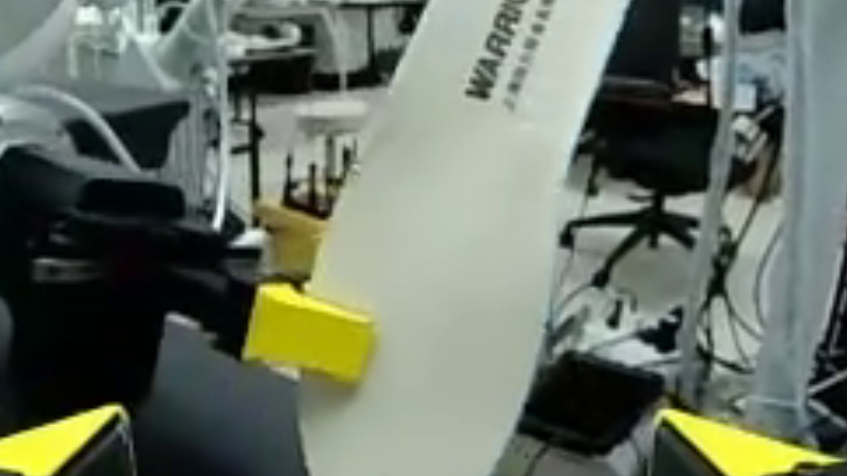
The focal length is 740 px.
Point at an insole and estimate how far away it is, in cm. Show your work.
Position in the image: (439, 246)
Endpoints: (357, 169), (558, 220)
Size in pixels = √((558 − 357)² + (220 − 169)²) = 207 px
Real size ≈ 7.1 cm
Depth = focal length × real size / size in pixels = 740 × 7.1 / 207 = 25.4 cm
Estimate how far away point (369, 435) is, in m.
0.239
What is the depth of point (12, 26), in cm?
37.5
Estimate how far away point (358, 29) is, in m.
6.291
